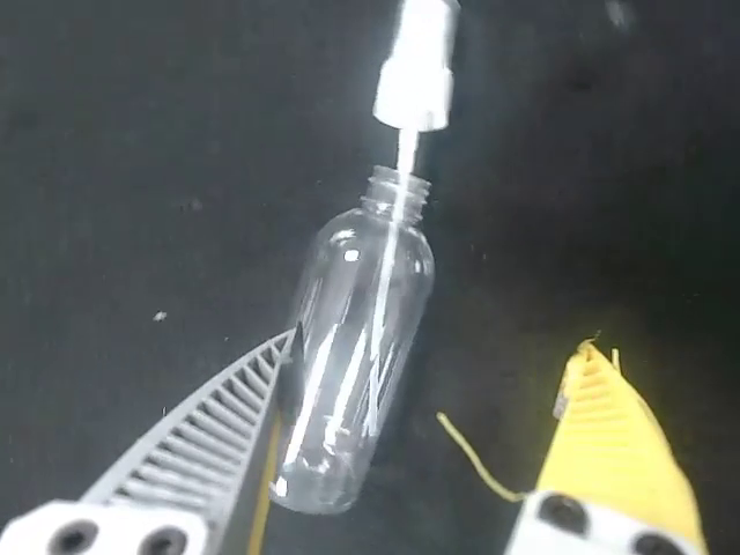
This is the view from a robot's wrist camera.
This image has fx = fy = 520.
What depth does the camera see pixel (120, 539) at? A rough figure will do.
72 millimeters.
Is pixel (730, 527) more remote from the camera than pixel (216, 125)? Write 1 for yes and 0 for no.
0
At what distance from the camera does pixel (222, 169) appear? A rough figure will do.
222 millimeters.
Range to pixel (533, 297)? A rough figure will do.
174 millimeters.
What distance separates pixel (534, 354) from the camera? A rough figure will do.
175 millimeters.
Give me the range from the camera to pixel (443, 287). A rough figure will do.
186 millimeters.
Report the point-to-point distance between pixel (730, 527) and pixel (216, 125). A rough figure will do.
228 millimeters.
